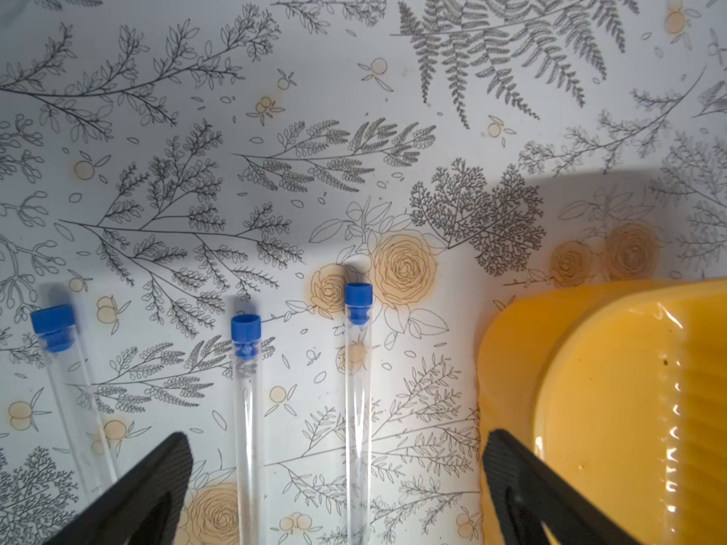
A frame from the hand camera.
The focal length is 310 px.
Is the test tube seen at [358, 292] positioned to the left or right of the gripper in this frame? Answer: Looks like right.
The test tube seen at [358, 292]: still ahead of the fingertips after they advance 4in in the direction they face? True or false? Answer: false
